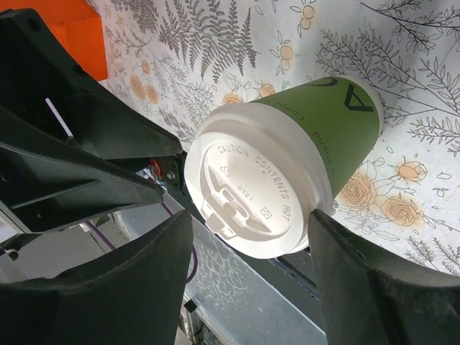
What distance is the white lid from the robot's fingertips, in cm? Number only.
=> 1.9
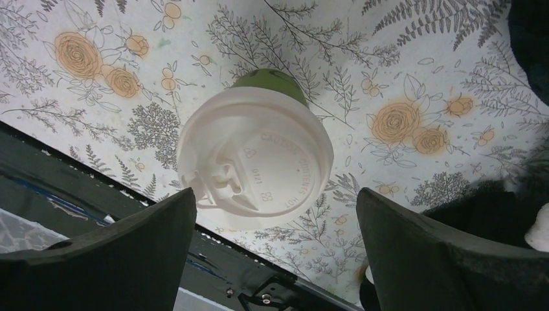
What distance is the white lid located at (256, 150) from the robot's fingertips, in cm? Number only.
=> 2.5
